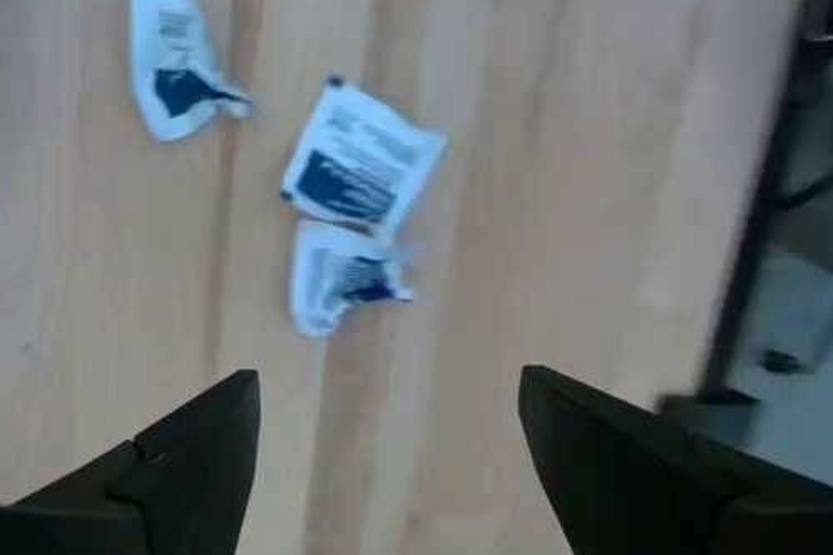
To give the white printed paper packet at (345, 263) more sideways clearance from the small white packet at (183, 91), which way should the white printed paper packet at (345, 263) be slid in the image, left or right?
Right
If I put my fingers on the right side of the white printed paper packet at (345, 263), from the camera's view, are they between the white printed paper packet at (345, 263) and the small white packet at (183, 91)?
No
